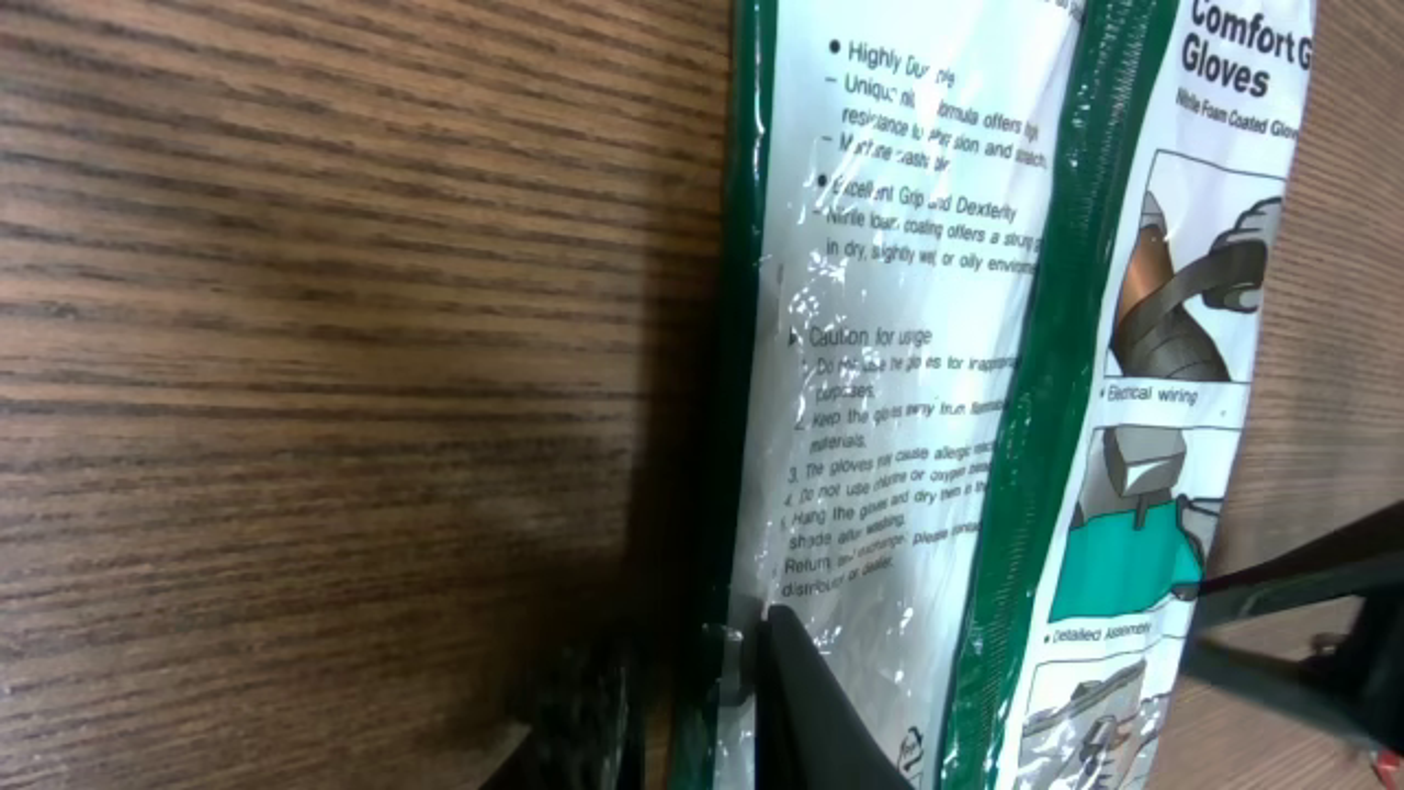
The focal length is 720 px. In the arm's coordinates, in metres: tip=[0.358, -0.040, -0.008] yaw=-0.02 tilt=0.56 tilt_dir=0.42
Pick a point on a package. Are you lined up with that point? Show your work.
Package: at (900, 91)
Going straight down, the gripper lands at: (694, 646)
Offset right in the picture ≈ 0.032 m
Offset up in the picture ≈ 0.074 m
Picture right, in the arm's axes = (cos(yaw), sin(yaw)) = (cos(-0.02), sin(-0.02)) = (1.000, -0.020)
Picture up, in the arm's axes = (-sin(yaw), cos(yaw)) = (0.020, 1.000)
Move = offset right × picture right + offset up × picture up = 0.032 × (1.000, -0.020) + 0.074 × (0.020, 1.000) = (0.033, 0.073) m
Goal = tip + move = (0.358, -0.040) + (0.033, 0.073) = (0.391, 0.033) m
Distance to move = √(0.033² + 0.073²) = 0.080 m
Lined up (within 0.02 m)? 0.080 ≥ 0.02, so no
